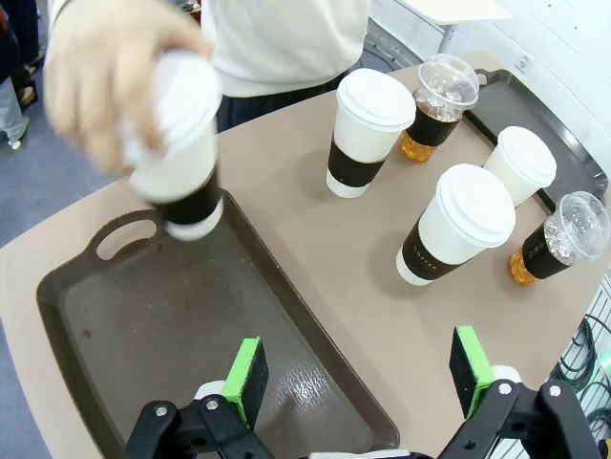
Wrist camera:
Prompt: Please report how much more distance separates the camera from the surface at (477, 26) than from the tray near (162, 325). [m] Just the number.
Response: 1.109

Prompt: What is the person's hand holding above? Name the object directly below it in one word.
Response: Tray

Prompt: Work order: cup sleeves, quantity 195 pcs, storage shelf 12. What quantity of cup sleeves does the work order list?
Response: The work order lists 195 pcs of cup sleeves.

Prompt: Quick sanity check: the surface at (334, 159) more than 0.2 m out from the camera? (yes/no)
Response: Yes

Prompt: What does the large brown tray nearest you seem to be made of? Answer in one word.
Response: Plastic

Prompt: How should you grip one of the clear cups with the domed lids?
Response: Close your jaws gently around the dark sleeve and keep the cup upright so you don't crush or tip it.

